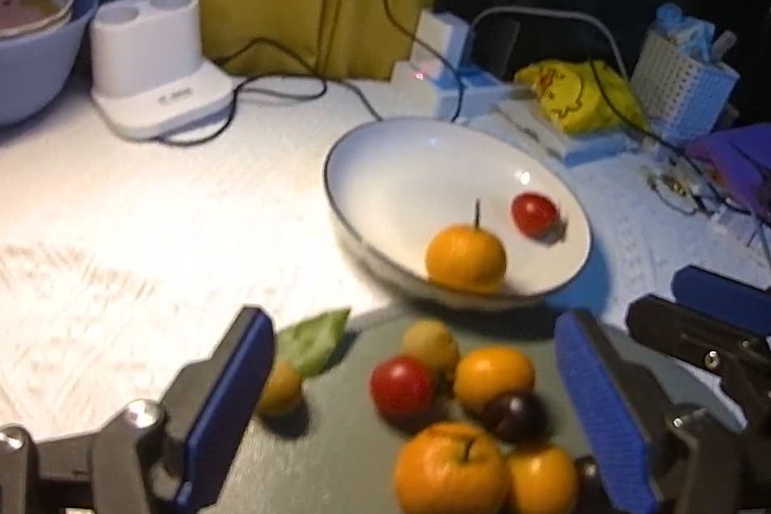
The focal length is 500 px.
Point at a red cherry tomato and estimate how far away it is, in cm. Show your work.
Pixel: (403, 390)
Edges: (370, 395), (434, 379)
Size in pixels = √((434 - 370)² + (395 - 379)²) = 66 px
Real size ≈ 2.7 cm
Distance from the camera = focal length · real size / size in pixels = 500 · 2.7 / 66 = 20.5 cm
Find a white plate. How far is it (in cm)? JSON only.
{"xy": [398, 181], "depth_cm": 34.3}
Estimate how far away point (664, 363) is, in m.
0.266
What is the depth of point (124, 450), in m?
0.061
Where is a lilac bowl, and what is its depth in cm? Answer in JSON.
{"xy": [1, 82], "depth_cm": 23.3}
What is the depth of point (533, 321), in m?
0.274
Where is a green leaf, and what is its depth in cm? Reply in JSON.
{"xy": [308, 342], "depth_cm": 21.9}
